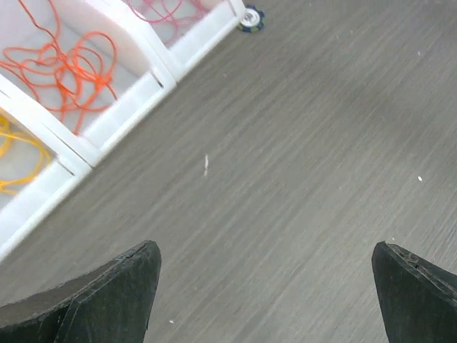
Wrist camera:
Tool tip moves 20 cm along its heading. Still short of the white divider at x=6, y=215 afterwards? Write 1 for yes and 0 for no.

0

Where does the white divider at x=6, y=215 sit, left or right, with respect to the gripper? Reply in plain English.

I'd say left.

